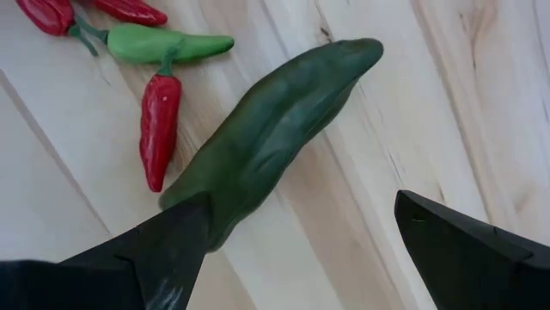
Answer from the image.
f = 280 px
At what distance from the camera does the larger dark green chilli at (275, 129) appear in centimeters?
12.0 centimeters.
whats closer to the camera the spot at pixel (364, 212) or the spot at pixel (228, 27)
The spot at pixel (228, 27).
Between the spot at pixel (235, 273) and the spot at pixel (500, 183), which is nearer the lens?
The spot at pixel (235, 273).
